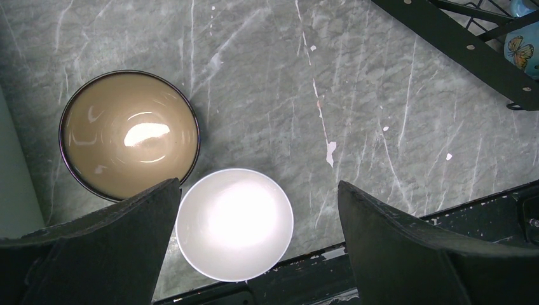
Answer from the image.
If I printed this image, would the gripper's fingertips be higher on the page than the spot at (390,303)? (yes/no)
Yes.
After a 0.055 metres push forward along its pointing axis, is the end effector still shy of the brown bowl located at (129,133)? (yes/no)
Yes.
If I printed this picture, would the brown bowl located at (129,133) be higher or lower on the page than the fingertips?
In the picture, the brown bowl located at (129,133) appears higher than the fingertips.
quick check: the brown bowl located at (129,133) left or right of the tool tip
Left, no doubt.
